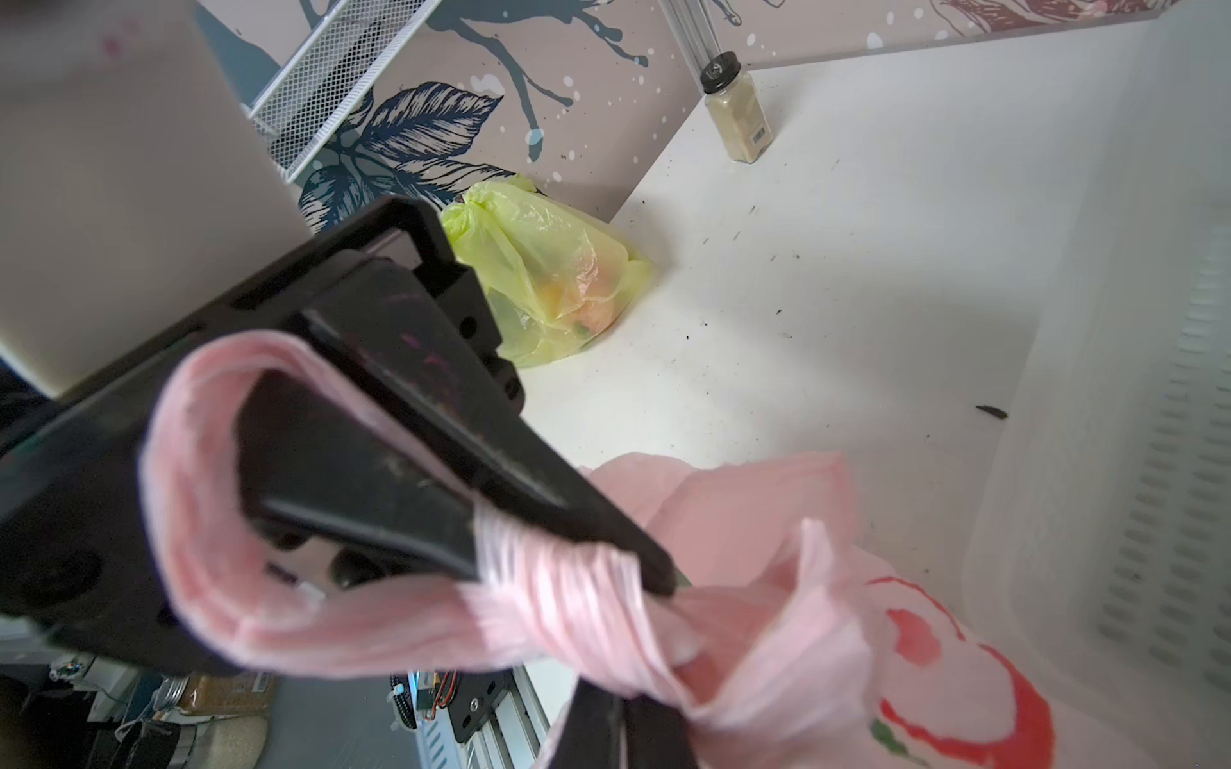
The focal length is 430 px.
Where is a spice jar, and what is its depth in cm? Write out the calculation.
Position in the image: (733, 102)
Endpoints: (712, 118), (757, 99)
Size in pixels = sqrt((757 - 712)**2 + (118 - 99)**2) = 49 px
Real size ~ 5.2 cm
Distance from the camera = focal length * real size / size in pixels = 430 * 5.2 / 49 = 45.6 cm
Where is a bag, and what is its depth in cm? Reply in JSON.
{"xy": [561, 273], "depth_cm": 49.0}
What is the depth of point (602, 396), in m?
0.493
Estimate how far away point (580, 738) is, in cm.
6.1
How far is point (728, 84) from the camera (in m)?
0.466
